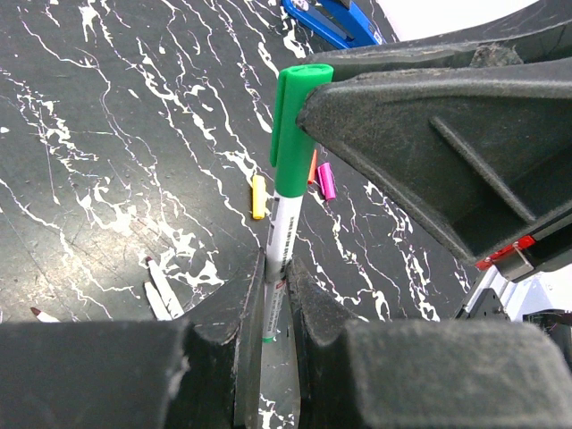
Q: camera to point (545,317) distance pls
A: 0.380 meters, roughly.
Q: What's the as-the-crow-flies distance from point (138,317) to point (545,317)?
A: I get 0.416 meters.
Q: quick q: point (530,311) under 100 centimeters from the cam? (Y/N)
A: Y
